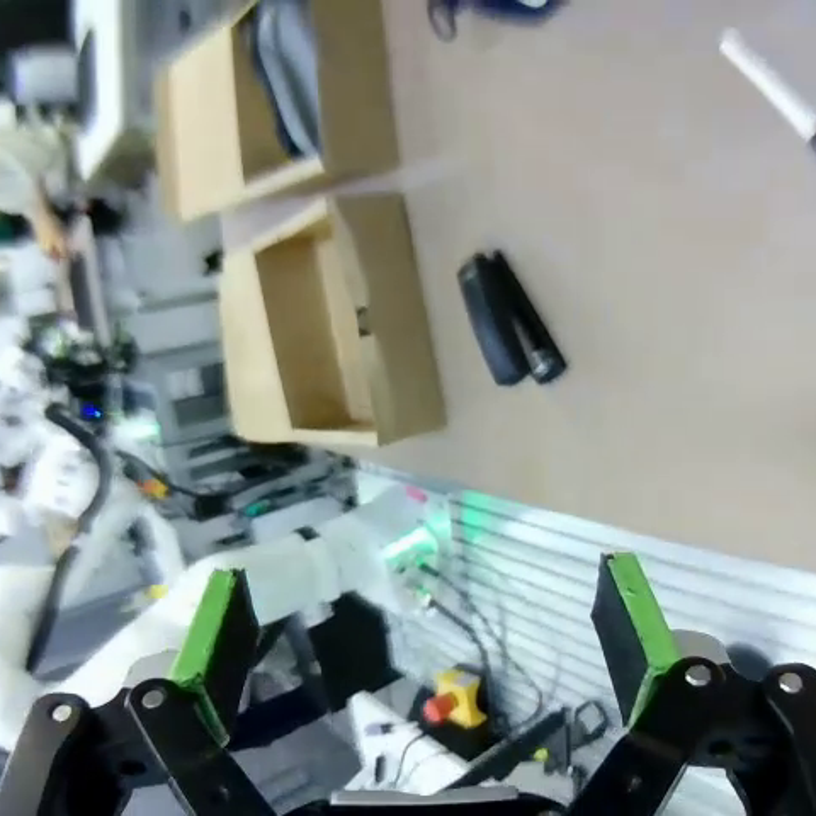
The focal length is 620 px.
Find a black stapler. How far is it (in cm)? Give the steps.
Location: (515, 340)
Edges: (467, 264), (536, 380)
Size in pixels = sqrt((536 - 467)^2 + (380 - 264)^2) = 135 px
Actual size ≈ 11.0 cm
Distance = focal length * actual size / size in pixels = 620 * 11.0 / 135 = 50.5 cm
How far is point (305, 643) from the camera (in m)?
2.300
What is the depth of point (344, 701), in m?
2.343
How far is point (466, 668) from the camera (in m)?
0.958
